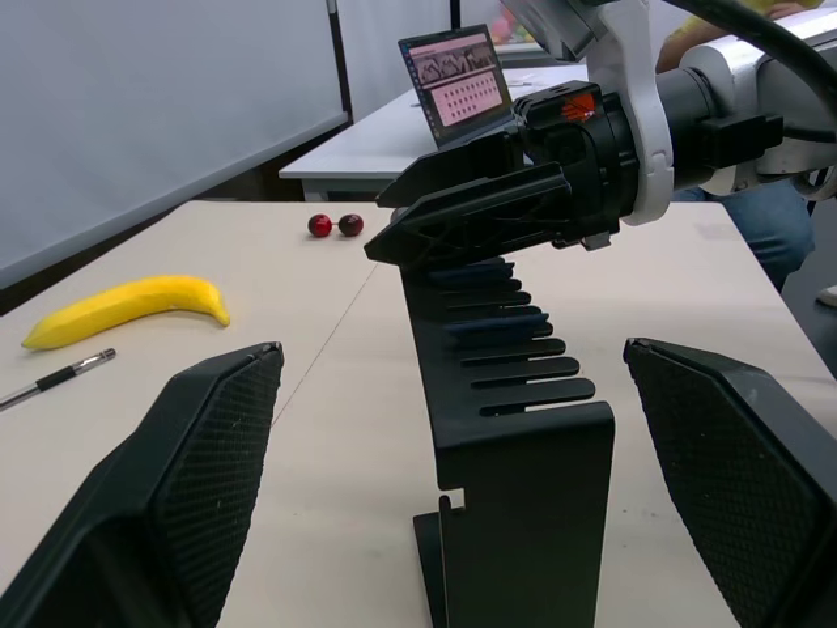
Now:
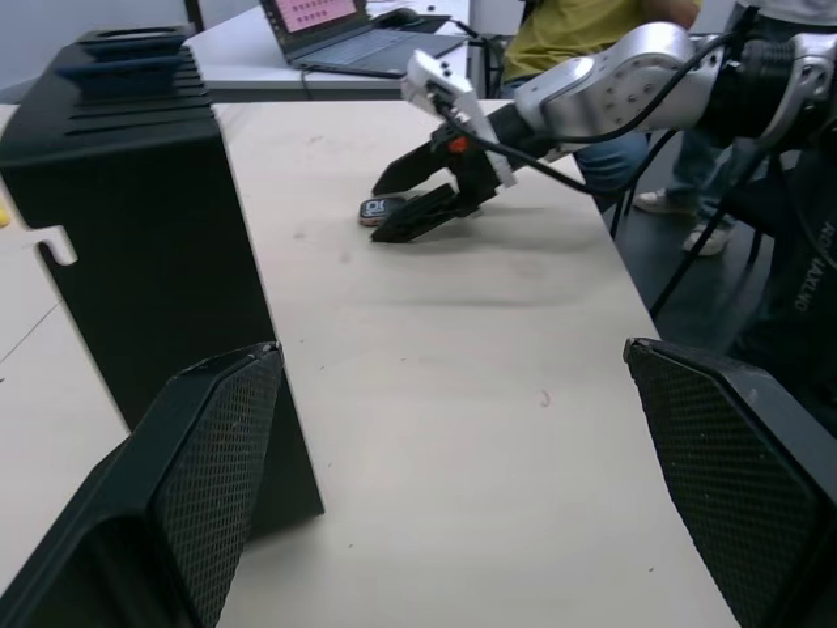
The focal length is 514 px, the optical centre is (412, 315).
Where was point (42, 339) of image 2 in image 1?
hidden
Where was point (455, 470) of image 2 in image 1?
out of view
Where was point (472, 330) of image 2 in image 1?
hidden
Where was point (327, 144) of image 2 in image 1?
hidden
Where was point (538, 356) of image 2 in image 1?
hidden
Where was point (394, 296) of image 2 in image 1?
hidden
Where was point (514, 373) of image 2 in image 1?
hidden
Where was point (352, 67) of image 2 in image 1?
hidden
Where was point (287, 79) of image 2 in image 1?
hidden
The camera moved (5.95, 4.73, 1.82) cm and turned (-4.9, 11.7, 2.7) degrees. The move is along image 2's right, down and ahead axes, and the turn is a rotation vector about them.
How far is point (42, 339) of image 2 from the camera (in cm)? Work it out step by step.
Same point in image 1: hidden, so can't triangulate
Depth: about 33.0 cm
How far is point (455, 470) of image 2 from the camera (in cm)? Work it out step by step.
Same point in image 1: out of view, so can't triangulate
Depth: about 24.2 cm
